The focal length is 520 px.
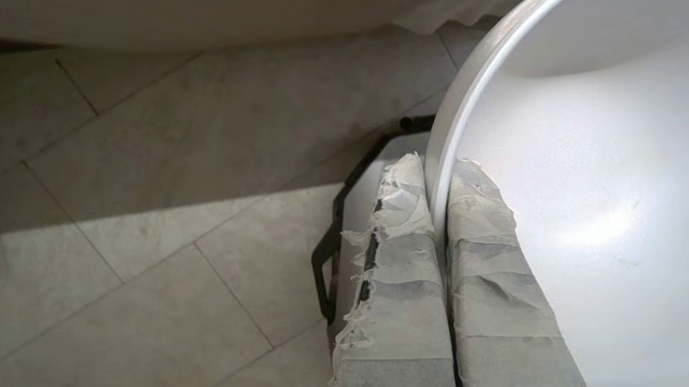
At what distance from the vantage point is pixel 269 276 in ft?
4.024

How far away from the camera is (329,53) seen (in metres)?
1.132

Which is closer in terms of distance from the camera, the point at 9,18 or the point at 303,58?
the point at 9,18

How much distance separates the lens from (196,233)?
3.913ft

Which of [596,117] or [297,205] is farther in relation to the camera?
[297,205]

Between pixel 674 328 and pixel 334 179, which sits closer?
pixel 674 328

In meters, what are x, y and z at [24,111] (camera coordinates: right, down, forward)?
(-0.645, -0.165, 1.110)

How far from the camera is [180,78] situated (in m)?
1.120

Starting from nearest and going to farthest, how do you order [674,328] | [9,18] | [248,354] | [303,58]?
[674,328] < [9,18] < [303,58] < [248,354]

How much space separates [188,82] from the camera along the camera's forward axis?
1.124m

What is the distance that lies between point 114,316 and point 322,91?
69.5cm

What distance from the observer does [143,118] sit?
1.132 meters

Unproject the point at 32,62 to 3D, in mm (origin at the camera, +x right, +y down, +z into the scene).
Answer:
(-617, -261, 1091)

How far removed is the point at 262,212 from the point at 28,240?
1.632 ft

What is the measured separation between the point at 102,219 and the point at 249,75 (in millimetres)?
448

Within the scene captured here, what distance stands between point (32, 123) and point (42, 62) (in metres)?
0.127

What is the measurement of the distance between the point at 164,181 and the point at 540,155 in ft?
3.561

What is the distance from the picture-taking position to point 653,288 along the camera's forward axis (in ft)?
0.591

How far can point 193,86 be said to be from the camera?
1.126 meters

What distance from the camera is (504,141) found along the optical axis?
0.175m

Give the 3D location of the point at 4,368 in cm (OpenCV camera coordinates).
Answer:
(-76.6, 39.9, 122.3)

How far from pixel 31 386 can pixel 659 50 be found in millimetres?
1439

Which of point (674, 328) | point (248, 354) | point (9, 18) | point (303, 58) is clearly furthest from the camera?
point (248, 354)
